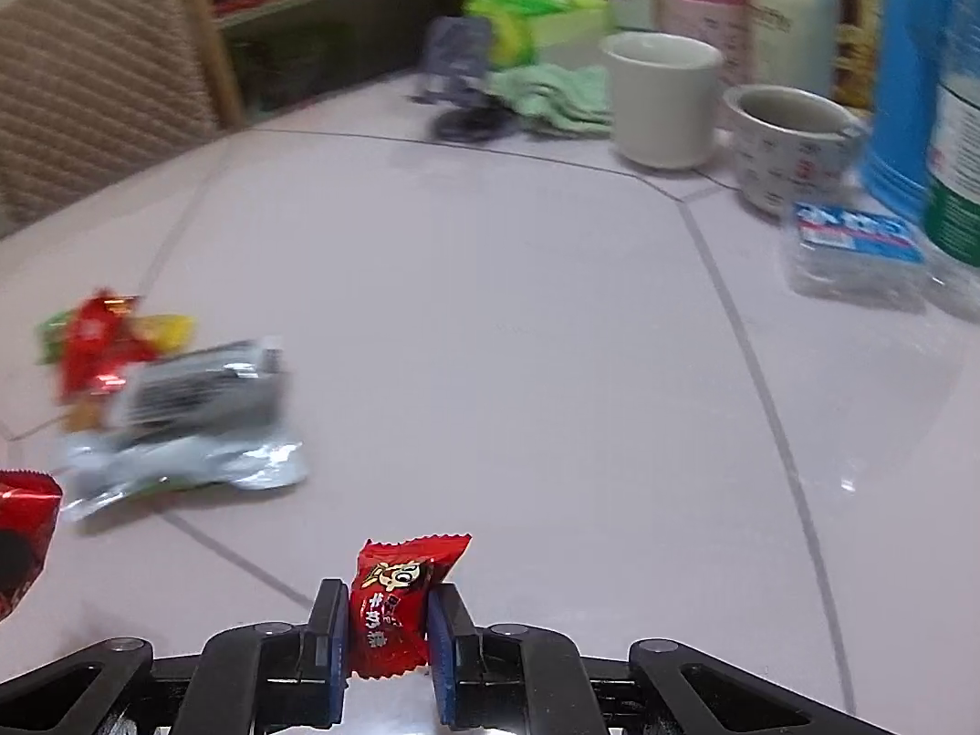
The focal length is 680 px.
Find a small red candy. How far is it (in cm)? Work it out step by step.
Position in the image: (393, 598)
Endpoints: (369, 679), (417, 538)
Size in pixels = √((417 − 369)² + (679 − 538)²) = 149 px
True size ≈ 3.3 cm
Depth = focal length × true size ÷ size in pixels = 680 × 3.3 ÷ 149 = 15.1 cm
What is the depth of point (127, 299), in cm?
39.7
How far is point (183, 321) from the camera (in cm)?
39.5
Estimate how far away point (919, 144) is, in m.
0.318
